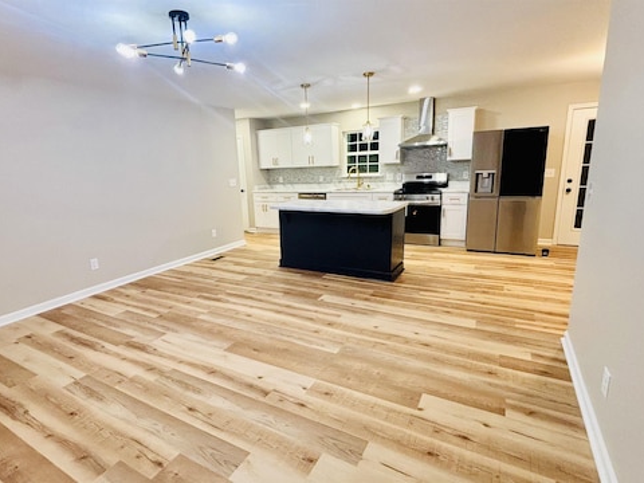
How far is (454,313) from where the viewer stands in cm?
314

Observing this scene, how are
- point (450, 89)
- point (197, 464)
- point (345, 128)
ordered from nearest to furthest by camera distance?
point (197, 464)
point (450, 89)
point (345, 128)

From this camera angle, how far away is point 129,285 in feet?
13.0

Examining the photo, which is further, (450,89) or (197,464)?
(450,89)

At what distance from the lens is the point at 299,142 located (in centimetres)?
669

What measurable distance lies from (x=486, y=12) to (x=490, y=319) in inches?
92.6

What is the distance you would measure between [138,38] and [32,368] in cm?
257

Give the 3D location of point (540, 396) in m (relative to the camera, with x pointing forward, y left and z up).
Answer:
(2.06, -1.24, -0.89)

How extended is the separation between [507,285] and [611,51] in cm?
242

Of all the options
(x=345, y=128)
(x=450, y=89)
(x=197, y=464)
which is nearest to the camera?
(x=197, y=464)

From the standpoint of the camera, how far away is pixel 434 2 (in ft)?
7.49

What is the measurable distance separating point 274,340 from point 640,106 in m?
2.46

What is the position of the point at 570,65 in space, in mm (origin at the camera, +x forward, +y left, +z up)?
(4055, -2772, 1985)

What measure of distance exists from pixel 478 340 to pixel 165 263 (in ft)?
12.9

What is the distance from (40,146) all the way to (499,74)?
5.15 meters

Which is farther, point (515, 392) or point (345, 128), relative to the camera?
point (345, 128)

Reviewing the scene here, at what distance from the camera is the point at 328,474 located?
1515 mm

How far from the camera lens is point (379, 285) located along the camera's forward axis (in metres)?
3.87

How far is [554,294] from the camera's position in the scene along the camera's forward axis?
3607 mm

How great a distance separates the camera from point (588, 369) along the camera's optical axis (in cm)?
197

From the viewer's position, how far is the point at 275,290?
3763mm

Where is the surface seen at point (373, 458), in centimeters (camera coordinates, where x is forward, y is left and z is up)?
(160, -23, -101)

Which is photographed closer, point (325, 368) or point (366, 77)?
point (325, 368)
